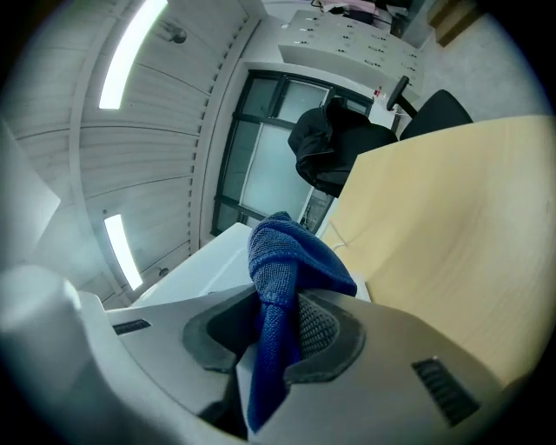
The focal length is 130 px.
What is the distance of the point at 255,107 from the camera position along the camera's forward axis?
2.00m

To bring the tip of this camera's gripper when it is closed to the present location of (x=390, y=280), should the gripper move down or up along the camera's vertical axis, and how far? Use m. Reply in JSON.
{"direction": "down", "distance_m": 0.033}

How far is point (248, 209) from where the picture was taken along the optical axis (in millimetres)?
2733

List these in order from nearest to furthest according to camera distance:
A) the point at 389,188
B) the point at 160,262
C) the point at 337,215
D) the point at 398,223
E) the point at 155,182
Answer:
the point at 398,223 → the point at 389,188 → the point at 337,215 → the point at 155,182 → the point at 160,262

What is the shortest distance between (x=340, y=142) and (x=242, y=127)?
235.1 centimetres

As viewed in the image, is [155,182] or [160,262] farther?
[160,262]

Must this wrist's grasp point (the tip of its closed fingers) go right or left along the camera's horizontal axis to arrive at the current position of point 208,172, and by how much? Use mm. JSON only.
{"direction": "left", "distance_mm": 1254}

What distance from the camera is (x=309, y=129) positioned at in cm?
67.5

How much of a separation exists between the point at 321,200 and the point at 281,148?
1.19 m

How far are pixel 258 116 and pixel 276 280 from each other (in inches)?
105.85

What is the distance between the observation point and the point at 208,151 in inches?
80.01

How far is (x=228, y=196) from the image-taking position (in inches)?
112.25

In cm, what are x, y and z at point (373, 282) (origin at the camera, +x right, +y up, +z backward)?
(16.6, -10.2, -18.2)

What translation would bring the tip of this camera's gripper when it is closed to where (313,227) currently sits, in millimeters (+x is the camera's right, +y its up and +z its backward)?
(767, -48, -2494)

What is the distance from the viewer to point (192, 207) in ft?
8.28

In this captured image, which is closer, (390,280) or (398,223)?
(390,280)

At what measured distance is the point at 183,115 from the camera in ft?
4.66

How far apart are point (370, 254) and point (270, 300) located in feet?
0.80

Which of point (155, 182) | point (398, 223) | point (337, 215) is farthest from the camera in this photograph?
point (155, 182)

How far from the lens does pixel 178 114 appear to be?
4.376 ft

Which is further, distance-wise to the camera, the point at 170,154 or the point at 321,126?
the point at 170,154

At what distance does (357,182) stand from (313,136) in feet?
1.31

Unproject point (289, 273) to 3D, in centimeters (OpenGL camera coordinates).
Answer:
(0.9, -3.2, -7.9)

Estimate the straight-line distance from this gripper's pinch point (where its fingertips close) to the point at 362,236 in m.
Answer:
0.27

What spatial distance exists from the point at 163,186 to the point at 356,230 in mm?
2517

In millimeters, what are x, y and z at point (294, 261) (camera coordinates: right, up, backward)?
(13, -25, -83)

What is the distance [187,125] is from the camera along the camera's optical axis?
1580mm
